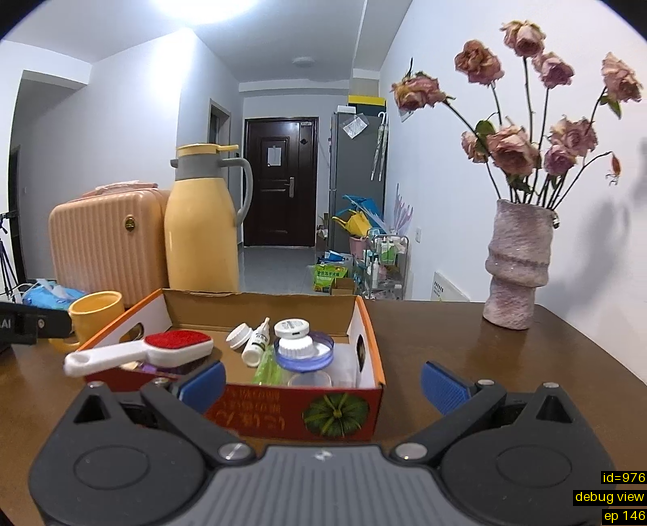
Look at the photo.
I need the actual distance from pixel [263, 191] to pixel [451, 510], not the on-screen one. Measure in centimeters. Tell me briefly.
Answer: roughly 491.6 centimeters
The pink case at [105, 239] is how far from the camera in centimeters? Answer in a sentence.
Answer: Its depth is about 46.0 centimeters.
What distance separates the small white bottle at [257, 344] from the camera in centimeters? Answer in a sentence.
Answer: I'd estimate 38.7 centimeters.
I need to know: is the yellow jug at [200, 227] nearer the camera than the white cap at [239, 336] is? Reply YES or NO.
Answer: NO
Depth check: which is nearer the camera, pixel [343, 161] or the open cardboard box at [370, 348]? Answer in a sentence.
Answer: The open cardboard box at [370, 348] is in front.
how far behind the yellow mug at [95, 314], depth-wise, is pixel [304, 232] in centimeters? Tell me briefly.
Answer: 440.9 centimeters, approximately.
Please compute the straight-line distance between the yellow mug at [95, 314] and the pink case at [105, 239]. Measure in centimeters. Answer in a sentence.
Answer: I'd say 20.0 centimeters.
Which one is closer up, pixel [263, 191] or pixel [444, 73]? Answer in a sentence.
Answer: The nearer one is pixel [444, 73].
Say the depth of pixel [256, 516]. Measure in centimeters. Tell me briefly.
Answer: 3.8 centimeters from the camera.
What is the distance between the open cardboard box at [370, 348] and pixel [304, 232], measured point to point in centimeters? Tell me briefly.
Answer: Best guess: 456.6 centimeters.
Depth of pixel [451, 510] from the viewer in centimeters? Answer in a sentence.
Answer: The camera is 3.8 centimeters from pixel [451, 510].
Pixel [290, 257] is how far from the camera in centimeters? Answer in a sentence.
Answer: I'd estimate 429.3 centimeters.
